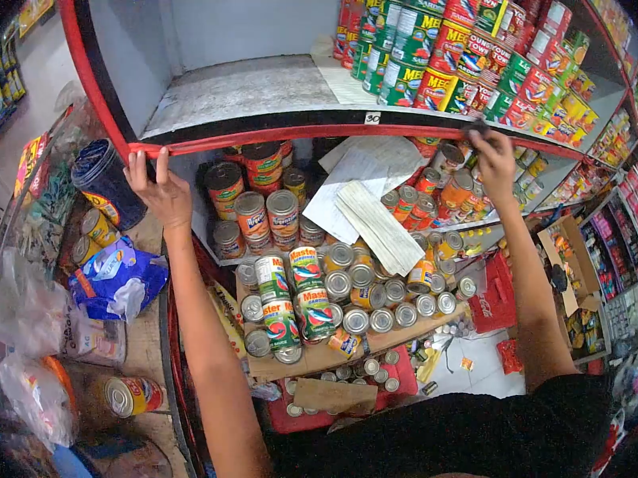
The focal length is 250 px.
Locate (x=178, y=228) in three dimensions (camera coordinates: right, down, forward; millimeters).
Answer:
(-210, -16, 324)

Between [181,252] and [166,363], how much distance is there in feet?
0.56

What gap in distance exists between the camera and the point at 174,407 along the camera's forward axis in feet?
0.80

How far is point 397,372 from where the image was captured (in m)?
0.80

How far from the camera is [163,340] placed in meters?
0.29

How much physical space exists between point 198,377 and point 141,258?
18.4 centimetres

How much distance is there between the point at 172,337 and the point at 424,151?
651 mm

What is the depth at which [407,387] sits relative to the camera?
29.85 inches

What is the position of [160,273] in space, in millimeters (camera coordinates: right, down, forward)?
(-244, 54, 319)

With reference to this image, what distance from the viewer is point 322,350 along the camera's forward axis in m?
0.48

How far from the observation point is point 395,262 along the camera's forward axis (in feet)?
1.51

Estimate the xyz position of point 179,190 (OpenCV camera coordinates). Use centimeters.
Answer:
(-19.7, -6.8, 30.2)

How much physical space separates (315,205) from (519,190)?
0.86 metres

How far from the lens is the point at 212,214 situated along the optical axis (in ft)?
1.79

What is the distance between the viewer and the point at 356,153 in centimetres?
51.8

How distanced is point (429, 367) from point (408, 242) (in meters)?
1.15

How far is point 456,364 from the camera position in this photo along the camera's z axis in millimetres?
1198
